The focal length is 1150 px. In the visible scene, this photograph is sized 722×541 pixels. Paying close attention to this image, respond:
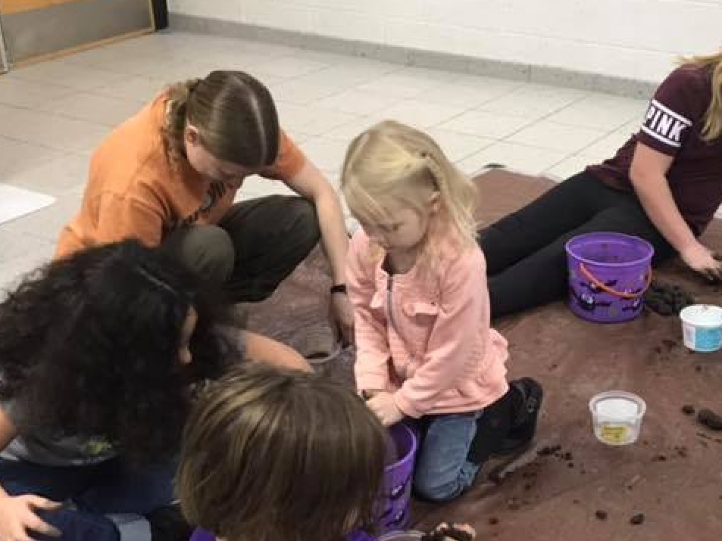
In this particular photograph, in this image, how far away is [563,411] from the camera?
2.62 metres

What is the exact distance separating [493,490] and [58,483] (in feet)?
2.80

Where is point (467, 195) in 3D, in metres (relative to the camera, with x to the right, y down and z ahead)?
(0.21, -0.14, 2.21)

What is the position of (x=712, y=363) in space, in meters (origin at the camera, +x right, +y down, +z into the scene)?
(0.88, 0.23, 2.78)

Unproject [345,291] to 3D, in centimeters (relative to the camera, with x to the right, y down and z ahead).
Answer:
(-3, 5, 280)

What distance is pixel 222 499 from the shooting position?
1245 mm

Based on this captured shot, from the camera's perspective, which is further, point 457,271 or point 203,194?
point 203,194

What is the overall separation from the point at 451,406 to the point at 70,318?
0.76m

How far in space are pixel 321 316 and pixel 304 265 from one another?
0.34m

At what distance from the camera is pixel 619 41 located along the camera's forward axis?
5161mm

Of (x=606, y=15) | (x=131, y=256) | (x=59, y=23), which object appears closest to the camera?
(x=131, y=256)

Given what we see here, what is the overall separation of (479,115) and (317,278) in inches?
71.4

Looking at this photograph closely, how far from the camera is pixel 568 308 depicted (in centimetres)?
310

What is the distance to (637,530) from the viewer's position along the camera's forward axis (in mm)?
2190

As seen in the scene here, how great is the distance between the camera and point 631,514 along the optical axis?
7.34ft

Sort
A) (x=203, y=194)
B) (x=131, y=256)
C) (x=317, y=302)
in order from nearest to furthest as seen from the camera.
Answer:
(x=131, y=256) → (x=203, y=194) → (x=317, y=302)

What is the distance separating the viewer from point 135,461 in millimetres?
1961

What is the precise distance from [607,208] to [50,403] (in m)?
1.80

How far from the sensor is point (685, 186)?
3.15 metres

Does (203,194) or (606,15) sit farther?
(606,15)

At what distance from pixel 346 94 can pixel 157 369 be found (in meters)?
3.60

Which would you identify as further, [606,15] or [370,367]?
[606,15]

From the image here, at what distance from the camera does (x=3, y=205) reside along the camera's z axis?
4105mm
